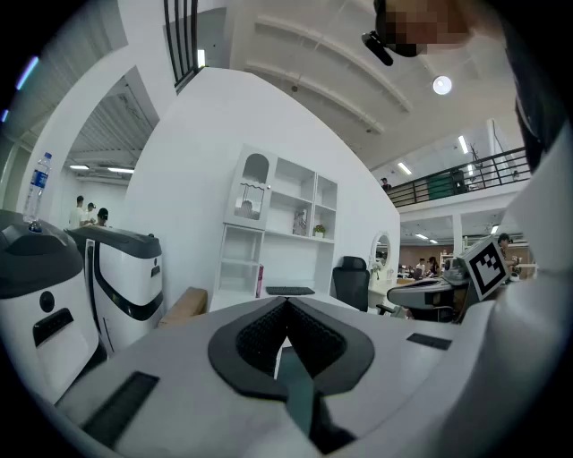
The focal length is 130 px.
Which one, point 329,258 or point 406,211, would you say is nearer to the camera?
point 329,258

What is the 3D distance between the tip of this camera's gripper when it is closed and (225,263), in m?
1.193

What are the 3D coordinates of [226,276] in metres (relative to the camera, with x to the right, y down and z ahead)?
(-0.551, 0.438, 1.119)

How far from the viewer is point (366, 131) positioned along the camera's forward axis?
449.2 centimetres

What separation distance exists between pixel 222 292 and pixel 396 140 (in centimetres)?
707.1

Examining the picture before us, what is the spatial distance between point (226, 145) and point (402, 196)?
5722 mm

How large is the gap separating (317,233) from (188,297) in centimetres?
130.7

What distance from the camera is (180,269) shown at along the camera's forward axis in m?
1.007

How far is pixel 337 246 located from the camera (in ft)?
5.277

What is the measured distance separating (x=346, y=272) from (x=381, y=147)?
5.953m

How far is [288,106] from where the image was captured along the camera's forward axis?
5.192ft

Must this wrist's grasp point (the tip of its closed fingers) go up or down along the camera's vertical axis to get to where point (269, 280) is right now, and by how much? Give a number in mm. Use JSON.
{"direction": "down", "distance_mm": 461}

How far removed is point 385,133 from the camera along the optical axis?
4.265 m

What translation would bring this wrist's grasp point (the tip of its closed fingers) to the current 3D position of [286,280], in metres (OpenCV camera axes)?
(-0.019, 0.485, 1.230)

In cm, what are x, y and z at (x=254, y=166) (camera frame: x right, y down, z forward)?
(-26.2, -50.0, 101.8)

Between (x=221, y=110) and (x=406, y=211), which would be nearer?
(x=221, y=110)

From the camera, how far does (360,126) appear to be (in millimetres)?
4404

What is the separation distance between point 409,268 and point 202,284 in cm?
835.5

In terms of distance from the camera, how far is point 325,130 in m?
1.778

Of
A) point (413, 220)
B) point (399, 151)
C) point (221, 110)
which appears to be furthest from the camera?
point (399, 151)

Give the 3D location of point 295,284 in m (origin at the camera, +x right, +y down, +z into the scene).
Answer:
(0.083, 0.592, 1.371)

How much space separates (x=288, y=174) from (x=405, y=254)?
7932 millimetres

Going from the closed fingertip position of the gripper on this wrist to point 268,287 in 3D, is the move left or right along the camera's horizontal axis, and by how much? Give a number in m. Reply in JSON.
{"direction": "left", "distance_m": 0.183}

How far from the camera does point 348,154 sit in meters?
1.907

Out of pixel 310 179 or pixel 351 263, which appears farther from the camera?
pixel 351 263

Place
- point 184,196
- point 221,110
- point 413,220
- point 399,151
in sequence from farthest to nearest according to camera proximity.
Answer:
point 399,151
point 413,220
point 221,110
point 184,196

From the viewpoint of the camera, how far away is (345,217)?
1702 mm
